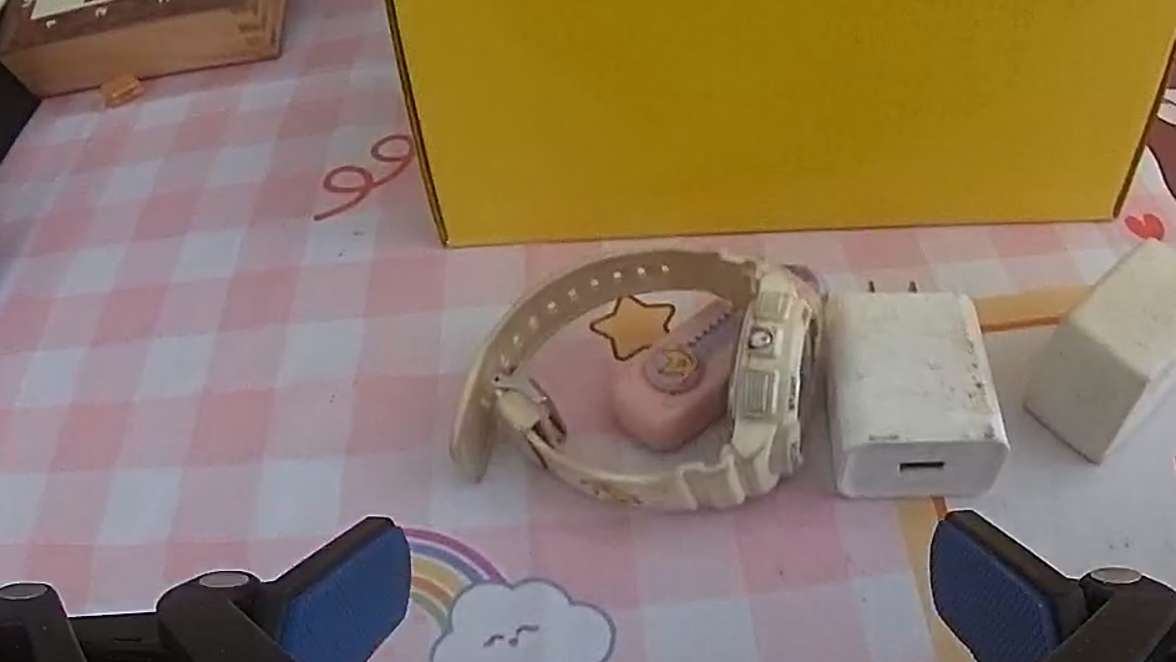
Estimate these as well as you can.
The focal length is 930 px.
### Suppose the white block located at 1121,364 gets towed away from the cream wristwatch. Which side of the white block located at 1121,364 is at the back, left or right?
Left.

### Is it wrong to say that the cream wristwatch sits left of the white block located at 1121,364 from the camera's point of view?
No.

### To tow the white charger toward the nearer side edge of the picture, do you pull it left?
No.

